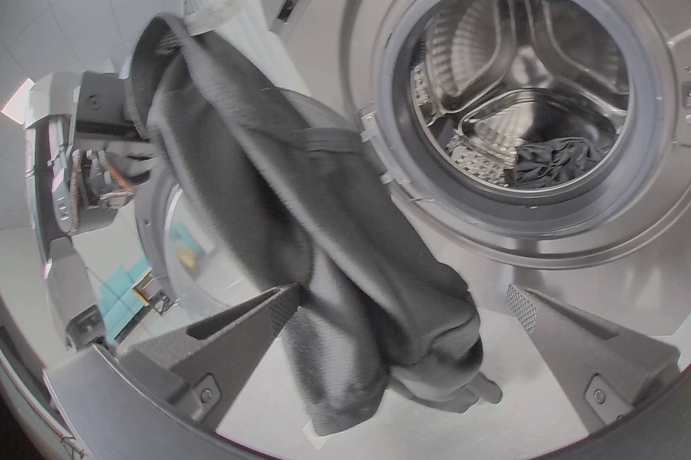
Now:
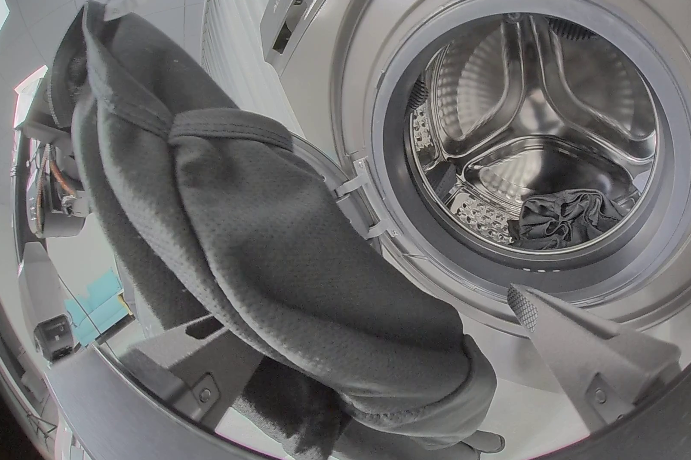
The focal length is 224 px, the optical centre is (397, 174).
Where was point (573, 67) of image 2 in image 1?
[562, 25]
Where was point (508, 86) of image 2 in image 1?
[499, 43]
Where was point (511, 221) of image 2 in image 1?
[506, 170]
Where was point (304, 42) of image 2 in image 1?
[310, 10]
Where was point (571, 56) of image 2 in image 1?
[559, 15]
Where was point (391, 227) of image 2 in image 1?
[399, 175]
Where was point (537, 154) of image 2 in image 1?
[529, 107]
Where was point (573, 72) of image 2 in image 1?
[562, 30]
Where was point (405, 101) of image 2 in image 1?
[408, 58]
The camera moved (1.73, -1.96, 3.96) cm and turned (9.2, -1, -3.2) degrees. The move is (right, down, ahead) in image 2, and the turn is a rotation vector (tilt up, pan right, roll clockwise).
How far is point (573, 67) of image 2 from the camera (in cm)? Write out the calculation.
Same point in image 1: (562, 25)
Lens distortion: too large to triangulate
Depth ≈ 30.0 cm
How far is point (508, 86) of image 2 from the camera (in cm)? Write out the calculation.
Same point in image 1: (499, 43)
Lens distortion: too large to triangulate
Depth ≈ 38.9 cm
